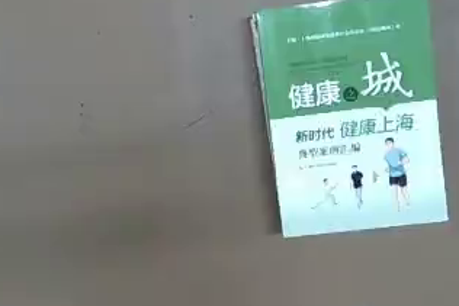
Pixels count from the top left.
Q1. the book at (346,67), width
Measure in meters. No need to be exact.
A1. Approximately 0.18m.

